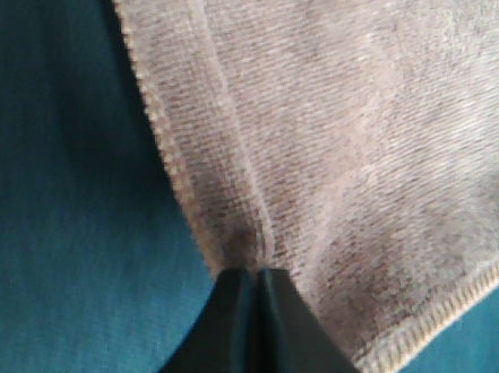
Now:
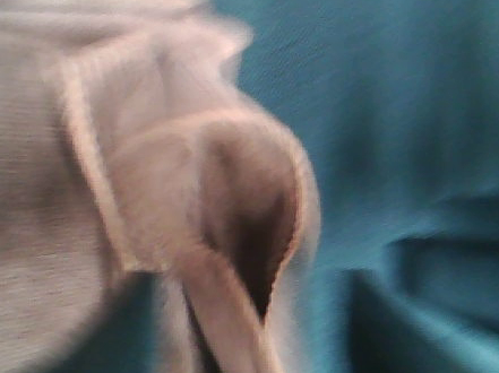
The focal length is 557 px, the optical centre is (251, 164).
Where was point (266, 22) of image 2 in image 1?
out of view
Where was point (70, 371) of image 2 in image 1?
on the gripper
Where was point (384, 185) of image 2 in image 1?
out of view
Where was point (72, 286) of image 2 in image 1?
out of view
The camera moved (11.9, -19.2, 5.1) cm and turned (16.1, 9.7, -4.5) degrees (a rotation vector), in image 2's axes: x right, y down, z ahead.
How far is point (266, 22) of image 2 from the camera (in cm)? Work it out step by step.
Match in image 1: out of view, so can't triangulate
Depth ≈ 21.7 cm
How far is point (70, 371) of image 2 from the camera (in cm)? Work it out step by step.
Match in image 1: it moves with the camera, so can't triangulate
Depth ≈ 7.8 cm
